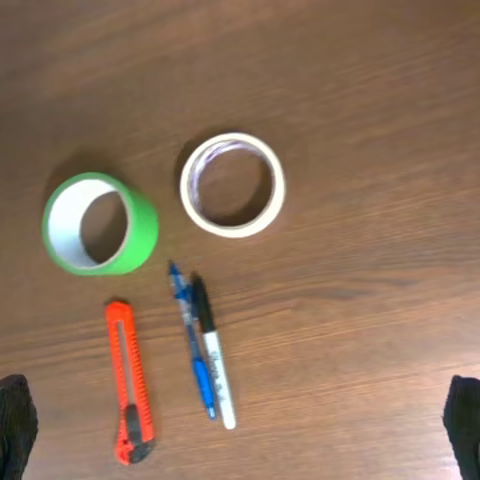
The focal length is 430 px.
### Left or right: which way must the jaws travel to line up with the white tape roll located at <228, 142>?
left

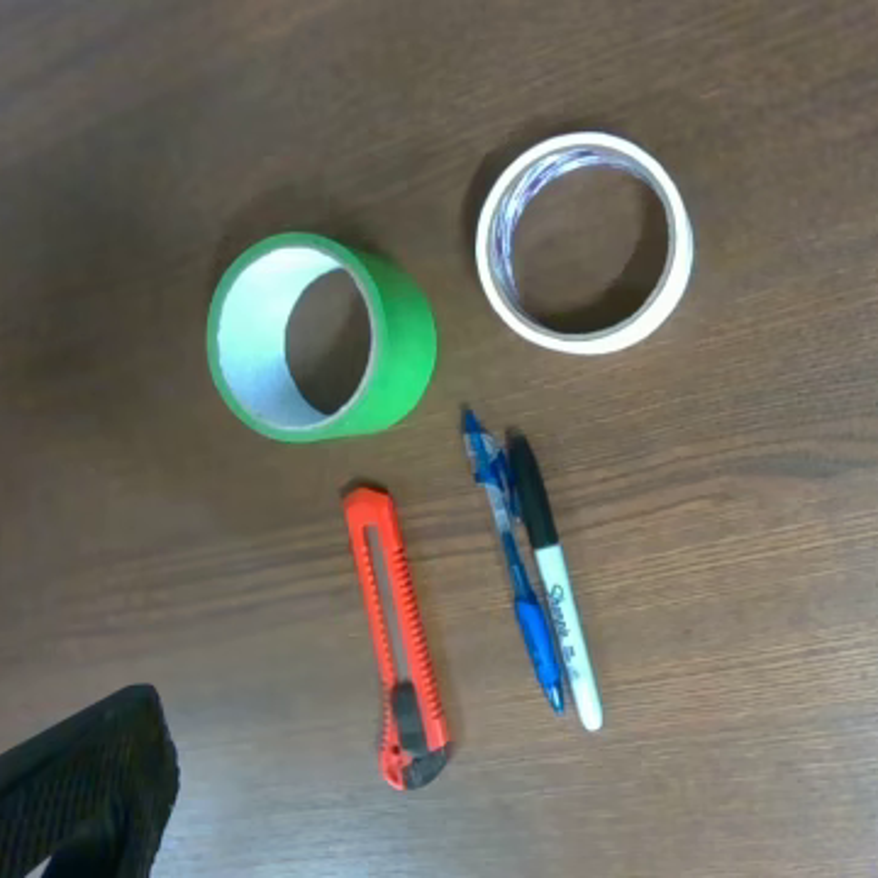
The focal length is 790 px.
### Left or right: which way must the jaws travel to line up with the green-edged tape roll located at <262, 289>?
left

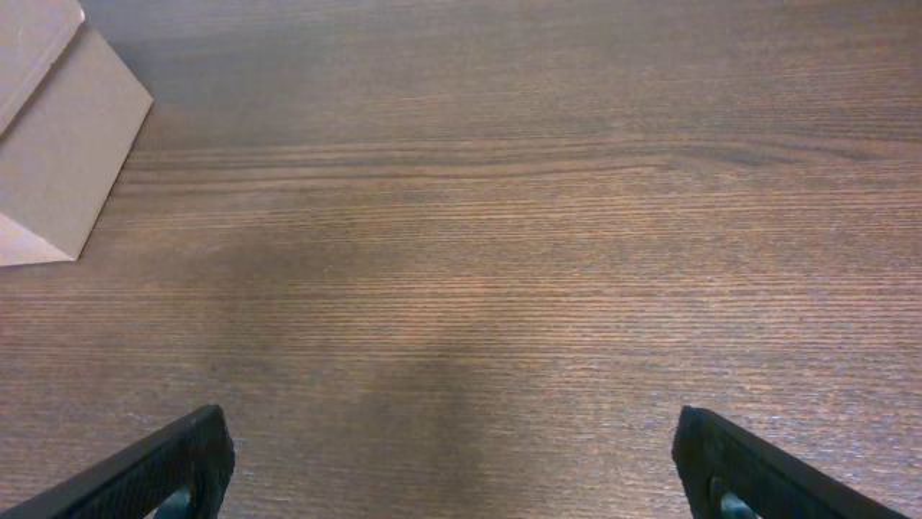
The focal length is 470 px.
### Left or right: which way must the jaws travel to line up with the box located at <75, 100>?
left

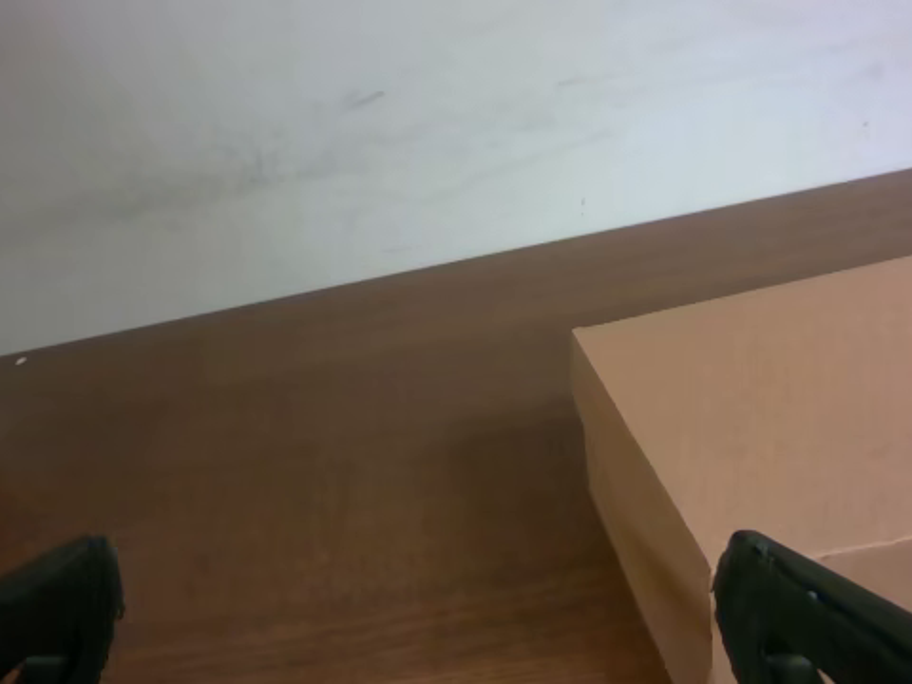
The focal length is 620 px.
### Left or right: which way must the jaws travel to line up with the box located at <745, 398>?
right

